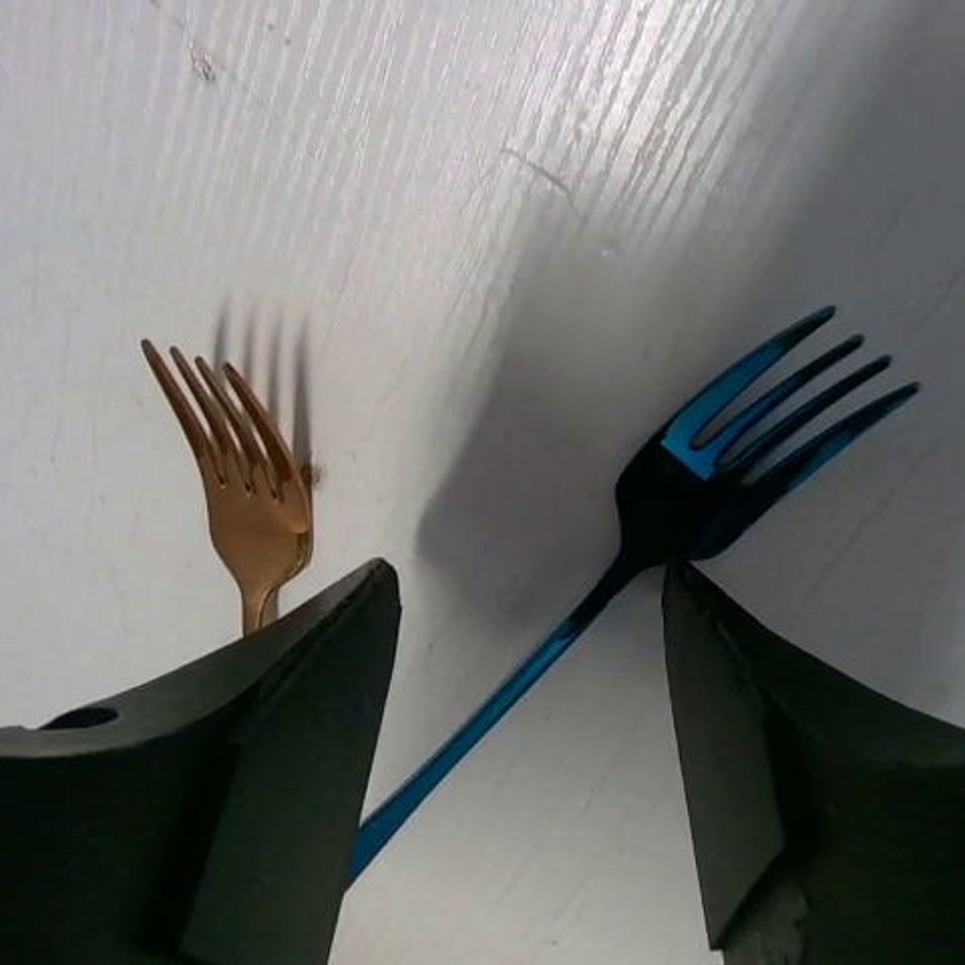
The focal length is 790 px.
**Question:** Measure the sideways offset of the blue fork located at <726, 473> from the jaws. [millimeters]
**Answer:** 34 mm right to line up with the blue fork located at <726, 473>.

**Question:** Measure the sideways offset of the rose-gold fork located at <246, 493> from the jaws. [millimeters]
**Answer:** 60 mm left to line up with the rose-gold fork located at <246, 493>.

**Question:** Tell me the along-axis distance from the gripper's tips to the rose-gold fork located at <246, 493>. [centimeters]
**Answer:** 2.1 cm in the pointing direction.

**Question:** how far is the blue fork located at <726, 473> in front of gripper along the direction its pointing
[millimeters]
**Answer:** The blue fork located at <726, 473> is 7 mm ahead.

